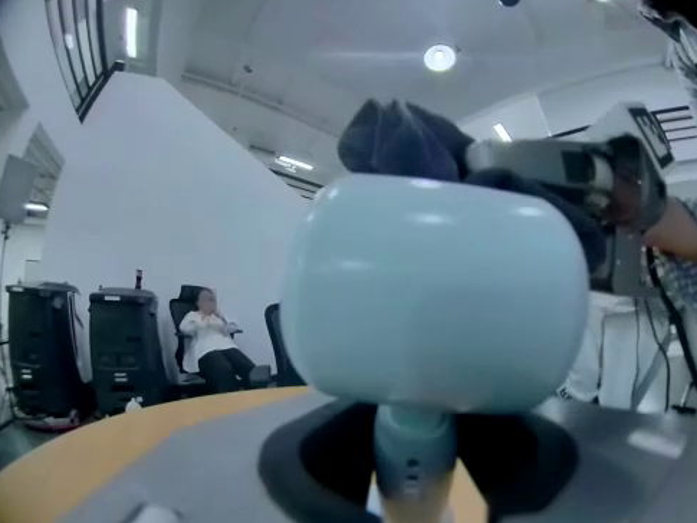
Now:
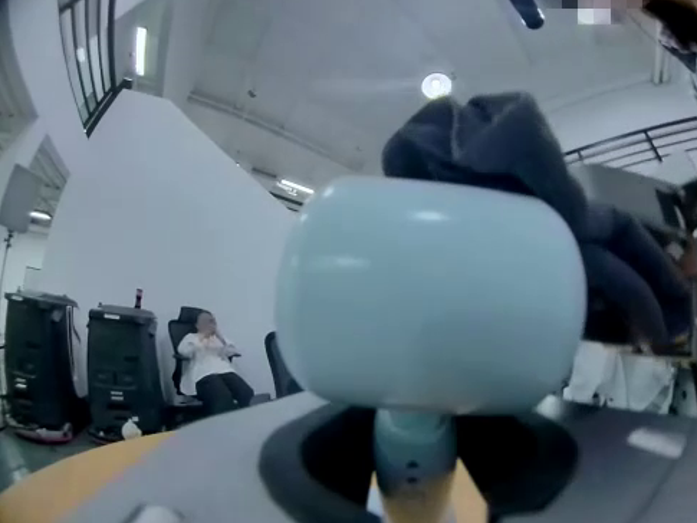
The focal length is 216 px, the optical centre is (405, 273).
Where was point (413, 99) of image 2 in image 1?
[415, 71]
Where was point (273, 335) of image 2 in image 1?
[275, 307]
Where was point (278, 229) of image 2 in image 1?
[277, 207]
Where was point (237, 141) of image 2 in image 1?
[234, 118]
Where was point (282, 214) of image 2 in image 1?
[281, 191]
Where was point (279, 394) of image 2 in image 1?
[279, 369]
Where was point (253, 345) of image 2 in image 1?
[255, 321]
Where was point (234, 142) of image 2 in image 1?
[231, 120]
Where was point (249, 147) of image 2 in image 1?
[246, 124]
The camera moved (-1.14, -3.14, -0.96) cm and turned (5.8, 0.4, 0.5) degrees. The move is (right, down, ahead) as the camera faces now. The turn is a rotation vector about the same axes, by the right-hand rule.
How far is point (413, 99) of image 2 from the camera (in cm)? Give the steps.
Same point in image 1: (415, 71)
Lens distortion: too large to triangulate
Depth by eye ≈ 337.7 cm
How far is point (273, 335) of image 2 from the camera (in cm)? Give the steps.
Same point in image 1: (275, 307)
Lens distortion: too large to triangulate
Depth by eye ≈ 106.7 cm
